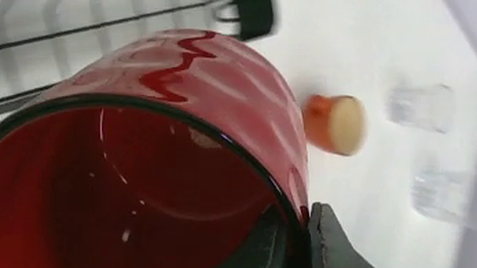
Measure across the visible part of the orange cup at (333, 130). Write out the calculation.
Physical span ≈ 5.9 cm
Endpoints: (332, 152), (335, 96)
Span in pixels = √((335 - 332)² + (152 - 96)²) = 56 px
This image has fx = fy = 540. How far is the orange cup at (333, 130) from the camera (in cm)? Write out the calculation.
Distance = focal length × physical span / span in pixels = 540 × 5.9 / 56 = 56.9 cm
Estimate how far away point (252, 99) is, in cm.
14.6
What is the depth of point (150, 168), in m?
0.193
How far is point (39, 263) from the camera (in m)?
0.155
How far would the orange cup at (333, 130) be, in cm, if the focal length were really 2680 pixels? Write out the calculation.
Distance = focal length × physical span / span in pixels = 2680 × 5.9 / 56 = 282.4 cm
